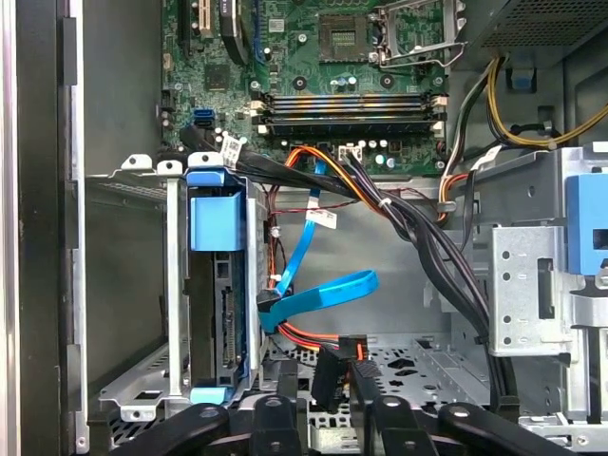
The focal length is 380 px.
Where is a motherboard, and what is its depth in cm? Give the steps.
Location: (277, 75)
Endpoints: (163, 88), (445, 88)
Size in the image = 445 − 163 = 282 px
Physical size ≈ 24.2 cm
Depth = focal length × physical size / size in the image = 380 × 24.2 / 282 = 32.6 cm
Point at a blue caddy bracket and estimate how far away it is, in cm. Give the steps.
Location: (585, 189)
Endpoints: (586, 174), (586, 275)
Size in the image = 275 − 174 = 101 px
Physical size ≈ 4.5 cm
Depth = focal length × physical size / size in the image = 380 × 4.5 / 101 = 16.9 cm
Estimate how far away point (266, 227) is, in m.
0.258
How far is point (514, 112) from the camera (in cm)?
33.0
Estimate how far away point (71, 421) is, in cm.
17.2
